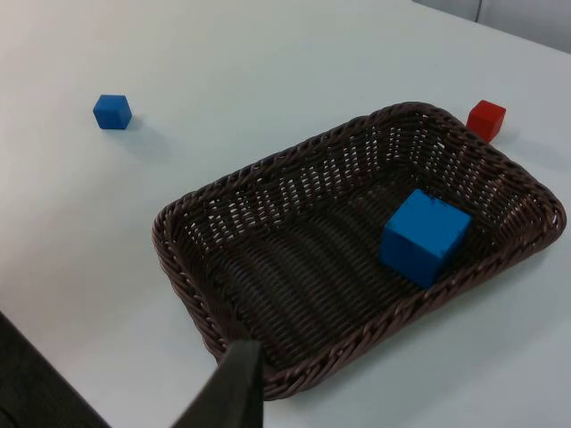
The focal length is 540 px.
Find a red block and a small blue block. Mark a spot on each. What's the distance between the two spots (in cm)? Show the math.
Red block: pixel (485, 119), depth ≈ 56.7 cm
Small blue block: pixel (111, 111), depth ≈ 61.0 cm
Gap across the image ≈ 40.1 cm
Depth gap = 61.0 - 56.7 = 4.3 cm
Total distance = sqrt(gap across the image^2 + depth gap^2) = sqrt(40.1^2 + 4.3^2) = 40.3 cm
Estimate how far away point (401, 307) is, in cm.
38.6
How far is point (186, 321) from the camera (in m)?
0.46
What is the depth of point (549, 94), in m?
0.64
